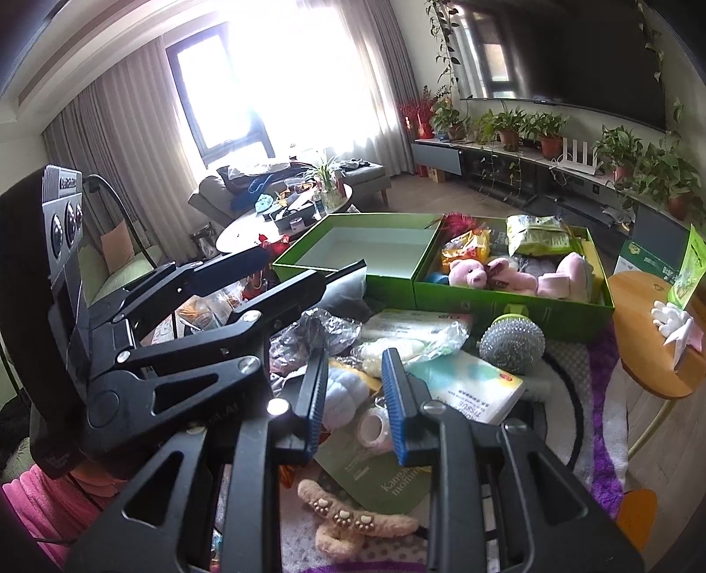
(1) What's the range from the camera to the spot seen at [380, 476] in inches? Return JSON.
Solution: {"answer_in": 8.4}
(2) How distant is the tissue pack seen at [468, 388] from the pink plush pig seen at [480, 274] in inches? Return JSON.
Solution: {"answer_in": 5.4}
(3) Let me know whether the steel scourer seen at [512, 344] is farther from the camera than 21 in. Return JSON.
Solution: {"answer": false}
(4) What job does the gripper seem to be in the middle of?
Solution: It seems to be picking up and sorting the mixed items on the table, perhaps to pack them in the box.
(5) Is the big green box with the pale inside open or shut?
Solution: Open
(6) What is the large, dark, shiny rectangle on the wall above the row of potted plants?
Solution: It is a large flat-screen television.
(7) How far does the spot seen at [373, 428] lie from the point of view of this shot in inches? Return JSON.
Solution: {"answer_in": 8.6}
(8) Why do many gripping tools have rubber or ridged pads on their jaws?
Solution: The pads add friction, so objects can be held firmly without slipping or needing too much squeezing force.
